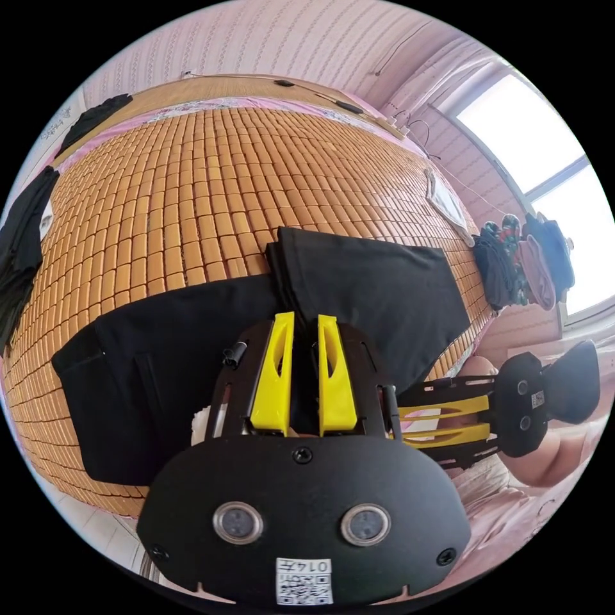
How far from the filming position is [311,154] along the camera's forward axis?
315 mm

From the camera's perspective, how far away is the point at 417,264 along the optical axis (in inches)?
12.06

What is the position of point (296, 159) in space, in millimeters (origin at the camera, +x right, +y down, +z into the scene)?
(-26, -322, 295)

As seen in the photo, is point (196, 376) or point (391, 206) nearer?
point (196, 376)

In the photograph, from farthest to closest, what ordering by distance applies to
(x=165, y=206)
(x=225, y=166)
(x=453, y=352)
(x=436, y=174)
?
(x=436, y=174) → (x=453, y=352) → (x=225, y=166) → (x=165, y=206)

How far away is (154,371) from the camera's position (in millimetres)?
134

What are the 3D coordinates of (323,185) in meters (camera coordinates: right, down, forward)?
(0.027, -0.247, 0.298)

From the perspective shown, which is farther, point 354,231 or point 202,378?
point 354,231

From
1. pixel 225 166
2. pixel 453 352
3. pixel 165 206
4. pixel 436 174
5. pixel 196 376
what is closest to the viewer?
pixel 196 376

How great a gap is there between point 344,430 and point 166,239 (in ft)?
0.894

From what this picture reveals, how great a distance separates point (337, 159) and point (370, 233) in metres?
0.235

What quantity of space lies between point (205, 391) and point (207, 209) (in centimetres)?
23.7

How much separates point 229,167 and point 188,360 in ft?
1.048

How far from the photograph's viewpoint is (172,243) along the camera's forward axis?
0.597 feet

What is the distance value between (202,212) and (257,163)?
0.160 m

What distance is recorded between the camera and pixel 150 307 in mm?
145

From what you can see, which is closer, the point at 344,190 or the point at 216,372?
the point at 216,372

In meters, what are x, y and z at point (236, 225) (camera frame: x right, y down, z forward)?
(-0.100, -0.121, 0.221)

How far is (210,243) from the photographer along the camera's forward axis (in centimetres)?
20.1

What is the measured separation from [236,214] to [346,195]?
220 mm

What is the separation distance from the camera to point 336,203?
0.294 m

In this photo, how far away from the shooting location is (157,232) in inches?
6.97

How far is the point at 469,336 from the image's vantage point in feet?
1.165
